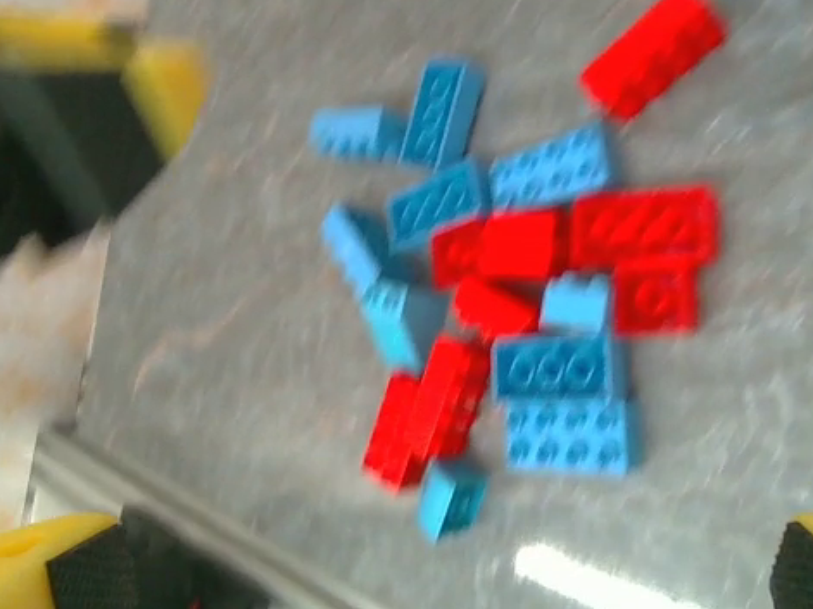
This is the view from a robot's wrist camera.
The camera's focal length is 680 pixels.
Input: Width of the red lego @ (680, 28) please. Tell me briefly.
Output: Approximately 0.033 meters.
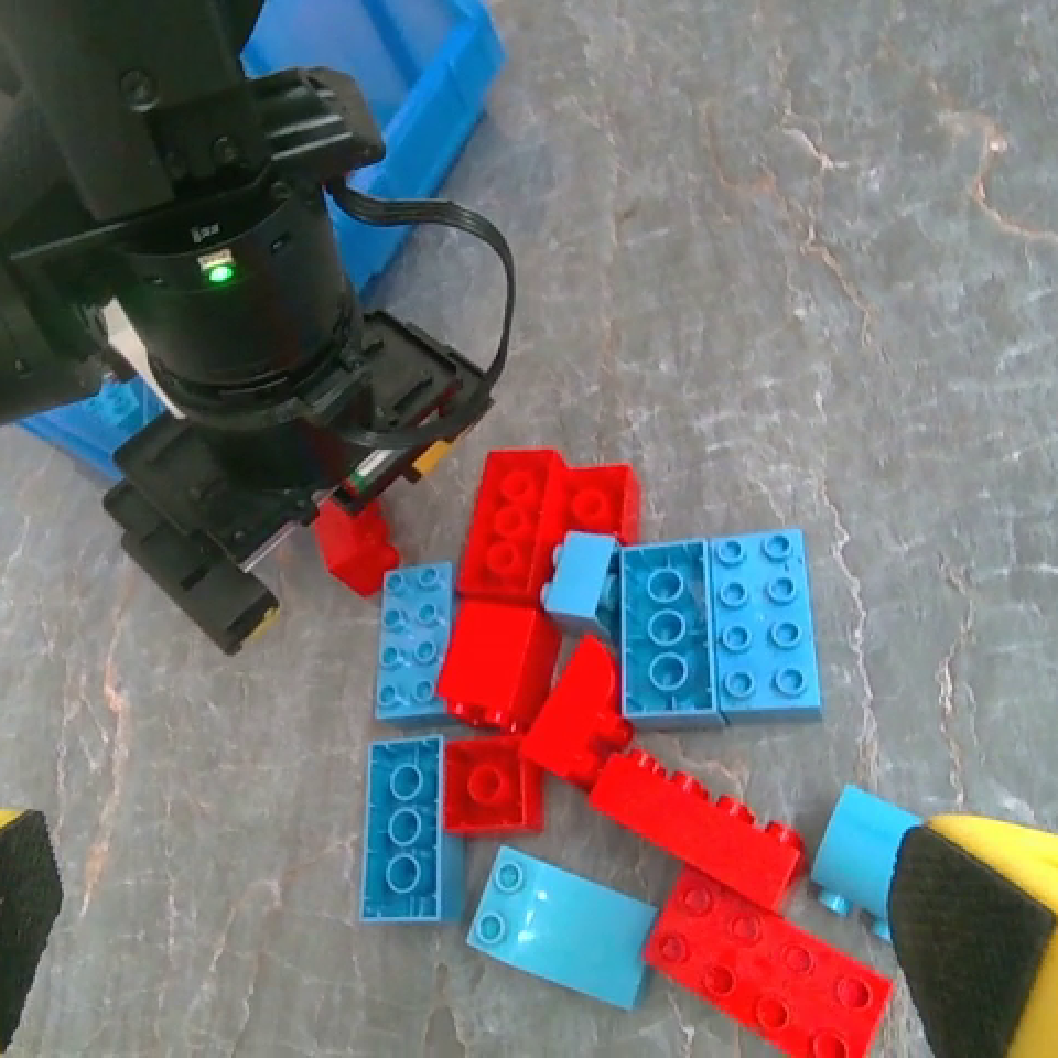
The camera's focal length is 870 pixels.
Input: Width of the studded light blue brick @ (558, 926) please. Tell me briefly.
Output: Approximately 0.031 meters.
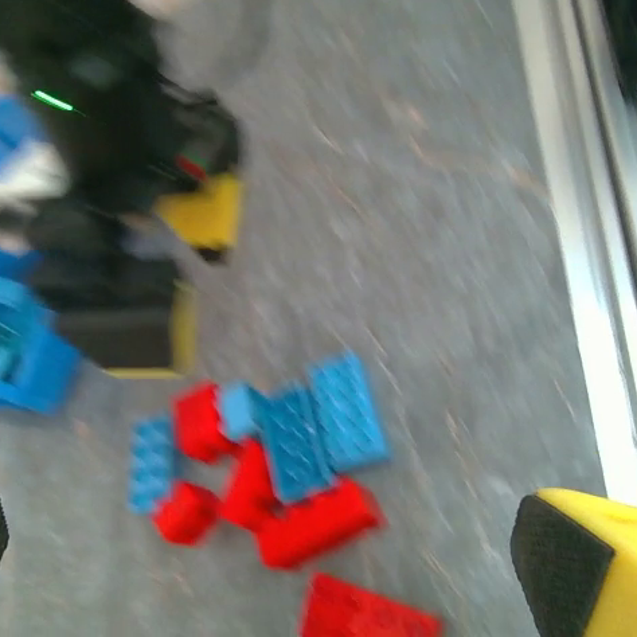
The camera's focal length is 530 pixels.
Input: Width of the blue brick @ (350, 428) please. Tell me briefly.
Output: Approximately 0.034 meters.
